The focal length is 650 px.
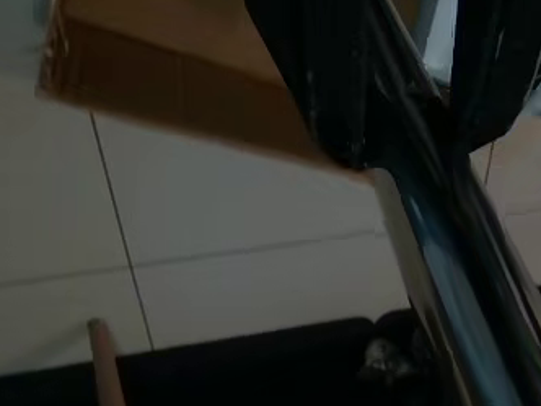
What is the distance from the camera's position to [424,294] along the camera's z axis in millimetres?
95

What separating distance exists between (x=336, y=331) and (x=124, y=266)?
14.36 inches

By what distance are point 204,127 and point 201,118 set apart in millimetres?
18

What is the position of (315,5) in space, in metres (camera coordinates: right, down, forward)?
(0.005, -0.022, 0.074)

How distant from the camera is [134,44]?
2.370ft

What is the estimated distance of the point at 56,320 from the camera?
3.164 ft

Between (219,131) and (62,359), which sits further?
(62,359)

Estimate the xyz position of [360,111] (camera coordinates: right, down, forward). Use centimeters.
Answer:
(1.3, -1.4, 9.5)

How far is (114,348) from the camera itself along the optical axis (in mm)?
961

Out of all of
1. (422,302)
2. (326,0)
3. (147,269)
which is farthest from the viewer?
(147,269)

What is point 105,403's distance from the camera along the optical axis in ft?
2.845

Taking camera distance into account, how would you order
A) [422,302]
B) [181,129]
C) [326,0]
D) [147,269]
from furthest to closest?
[147,269]
[181,129]
[422,302]
[326,0]

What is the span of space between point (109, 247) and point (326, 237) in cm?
30.2

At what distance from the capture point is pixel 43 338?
3.219ft

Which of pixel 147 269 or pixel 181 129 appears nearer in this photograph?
pixel 181 129

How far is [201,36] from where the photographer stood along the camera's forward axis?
0.749m

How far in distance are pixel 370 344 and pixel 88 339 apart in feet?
1.465

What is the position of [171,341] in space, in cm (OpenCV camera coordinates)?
(-15.5, 21.6, 102.7)

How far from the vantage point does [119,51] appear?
0.693 meters

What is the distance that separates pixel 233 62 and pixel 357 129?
69.1 centimetres

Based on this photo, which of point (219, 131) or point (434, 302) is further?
point (219, 131)

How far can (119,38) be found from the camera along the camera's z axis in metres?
0.719
